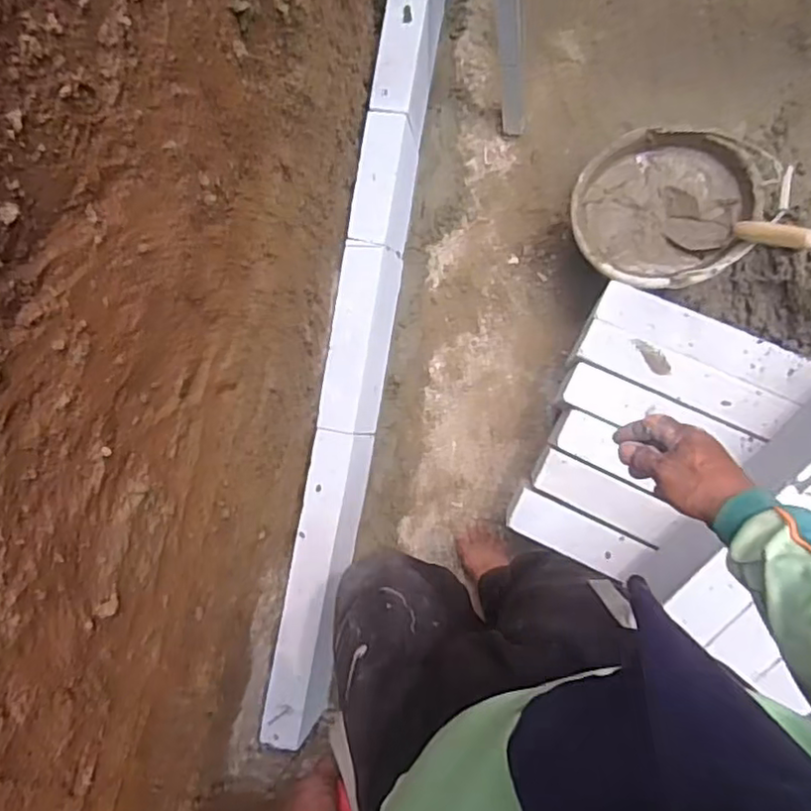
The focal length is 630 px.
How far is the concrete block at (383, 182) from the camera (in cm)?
126.6
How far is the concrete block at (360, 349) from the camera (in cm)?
128.2
